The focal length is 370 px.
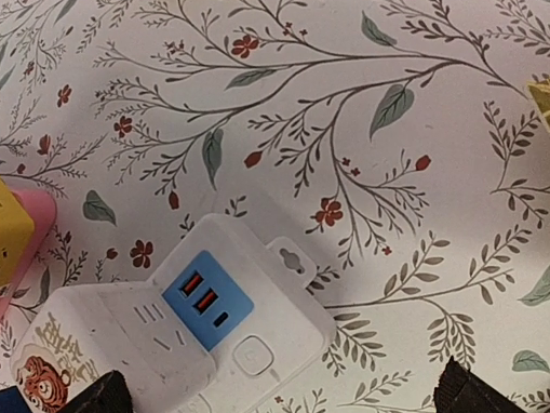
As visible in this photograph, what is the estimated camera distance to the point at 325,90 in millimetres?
181

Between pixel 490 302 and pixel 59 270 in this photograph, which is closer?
pixel 490 302

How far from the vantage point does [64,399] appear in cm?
10.2

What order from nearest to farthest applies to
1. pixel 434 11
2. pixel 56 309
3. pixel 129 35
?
pixel 56 309 → pixel 434 11 → pixel 129 35

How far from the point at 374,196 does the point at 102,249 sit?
0.531ft

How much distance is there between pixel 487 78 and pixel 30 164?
0.309 m

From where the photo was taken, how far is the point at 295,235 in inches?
7.00

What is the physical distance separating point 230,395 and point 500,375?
0.419 ft

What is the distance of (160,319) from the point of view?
5.52 inches

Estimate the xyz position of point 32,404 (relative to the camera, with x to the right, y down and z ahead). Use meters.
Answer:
(-0.093, 0.076, 0.106)

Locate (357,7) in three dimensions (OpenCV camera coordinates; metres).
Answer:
(0.046, -0.111, 0.182)

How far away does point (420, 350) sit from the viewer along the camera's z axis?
6.07 inches

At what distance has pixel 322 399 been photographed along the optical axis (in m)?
0.164

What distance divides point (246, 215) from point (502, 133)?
0.444 ft

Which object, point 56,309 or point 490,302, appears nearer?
point 56,309

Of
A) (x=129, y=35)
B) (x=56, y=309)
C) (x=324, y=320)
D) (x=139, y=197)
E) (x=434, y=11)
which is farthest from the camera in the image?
(x=129, y=35)

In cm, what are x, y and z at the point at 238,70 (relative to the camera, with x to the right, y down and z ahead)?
(-2.1, -7.6, 19.7)

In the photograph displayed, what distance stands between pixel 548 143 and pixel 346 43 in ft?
0.385

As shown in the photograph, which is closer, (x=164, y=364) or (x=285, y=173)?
(x=164, y=364)

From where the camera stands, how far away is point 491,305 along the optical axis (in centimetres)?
14.7

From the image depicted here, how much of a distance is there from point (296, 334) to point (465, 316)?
80 mm

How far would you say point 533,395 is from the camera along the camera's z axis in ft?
0.440

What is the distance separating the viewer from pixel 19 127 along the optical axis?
0.825ft
